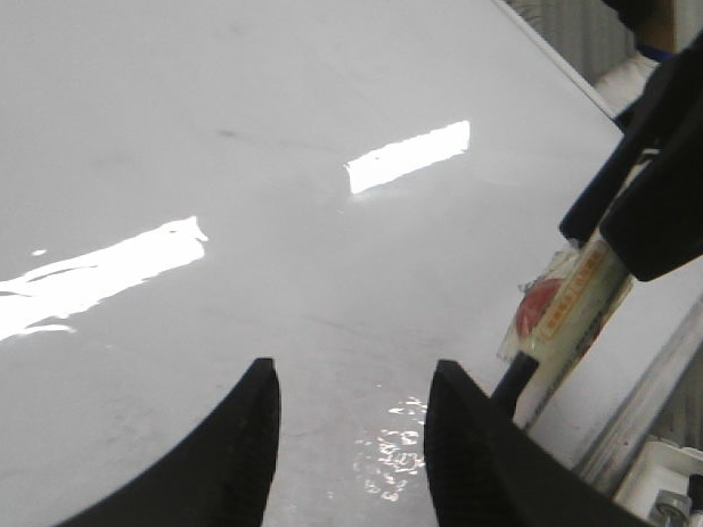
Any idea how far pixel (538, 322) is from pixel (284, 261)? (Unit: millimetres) 142 millimetres
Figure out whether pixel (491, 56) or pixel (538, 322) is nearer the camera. pixel (538, 322)
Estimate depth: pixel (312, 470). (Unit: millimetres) 229 millimetres
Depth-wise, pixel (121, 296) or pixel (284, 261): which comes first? pixel (121, 296)
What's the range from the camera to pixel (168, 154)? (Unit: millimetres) 282 millimetres
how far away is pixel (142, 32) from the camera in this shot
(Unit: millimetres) 322 millimetres
